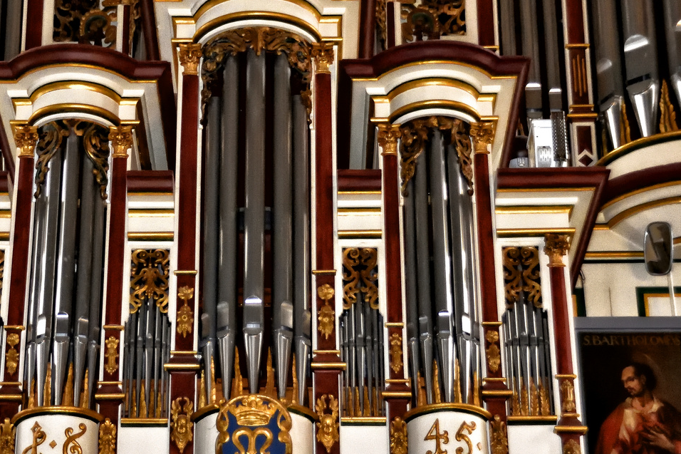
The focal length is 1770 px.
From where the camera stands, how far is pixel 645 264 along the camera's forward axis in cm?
1212

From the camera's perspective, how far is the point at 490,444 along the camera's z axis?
1001 centimetres

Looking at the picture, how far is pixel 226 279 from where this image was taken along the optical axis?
398 inches

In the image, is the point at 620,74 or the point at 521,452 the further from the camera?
the point at 620,74

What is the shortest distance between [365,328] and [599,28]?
12.5ft

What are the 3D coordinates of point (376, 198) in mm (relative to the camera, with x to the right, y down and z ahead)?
(223, -177, 11051)

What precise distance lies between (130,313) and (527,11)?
4.49 metres

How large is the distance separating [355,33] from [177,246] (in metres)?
2.18

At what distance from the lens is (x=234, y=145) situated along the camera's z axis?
1067 centimetres

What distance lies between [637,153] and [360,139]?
6.06ft

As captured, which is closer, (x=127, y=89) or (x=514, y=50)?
(x=127, y=89)

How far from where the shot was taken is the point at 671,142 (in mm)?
11882

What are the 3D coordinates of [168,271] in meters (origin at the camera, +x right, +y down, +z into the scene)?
(-1.04, 0.27, 10.68)

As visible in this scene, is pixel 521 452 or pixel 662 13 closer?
pixel 521 452

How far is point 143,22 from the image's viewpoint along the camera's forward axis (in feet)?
38.1

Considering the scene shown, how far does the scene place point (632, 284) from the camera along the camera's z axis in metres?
12.2

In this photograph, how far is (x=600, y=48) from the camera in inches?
508

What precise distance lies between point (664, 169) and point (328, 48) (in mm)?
2422

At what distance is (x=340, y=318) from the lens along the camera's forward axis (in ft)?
34.0

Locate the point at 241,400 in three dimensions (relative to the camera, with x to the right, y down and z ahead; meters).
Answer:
(-0.54, 0.95, 9.63)

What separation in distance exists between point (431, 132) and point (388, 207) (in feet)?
2.07
